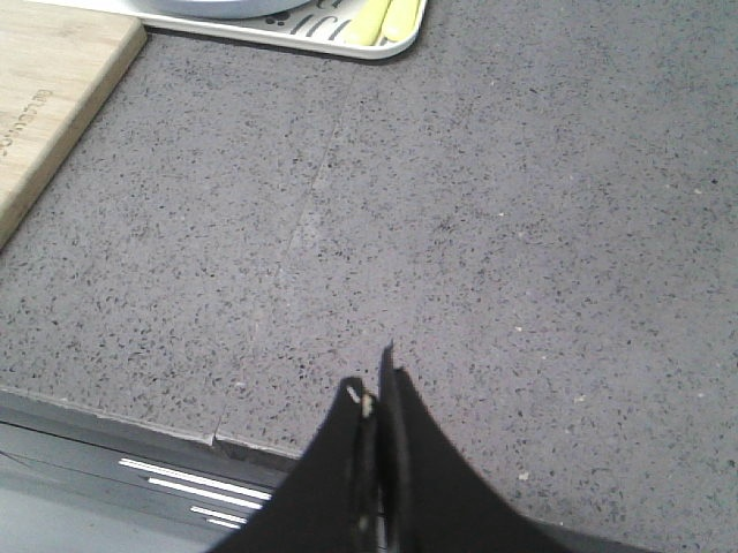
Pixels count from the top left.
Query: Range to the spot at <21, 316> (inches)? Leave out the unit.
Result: 11.8
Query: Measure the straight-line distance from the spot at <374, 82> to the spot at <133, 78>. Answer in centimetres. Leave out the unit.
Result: 16.6
